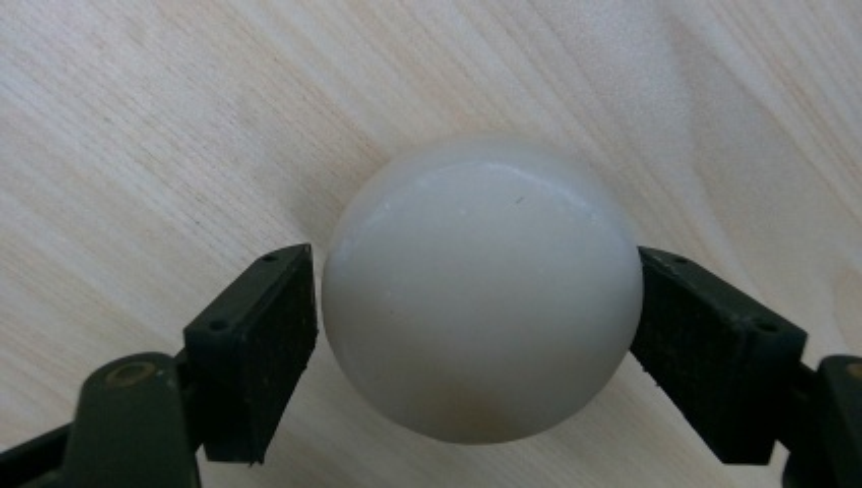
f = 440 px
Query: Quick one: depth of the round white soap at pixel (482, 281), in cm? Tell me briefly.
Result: The range from the camera to the round white soap at pixel (482, 281) is 7.6 cm.
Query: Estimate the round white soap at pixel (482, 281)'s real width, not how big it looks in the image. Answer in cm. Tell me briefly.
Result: The round white soap at pixel (482, 281) is approximately 5.8 cm in width.
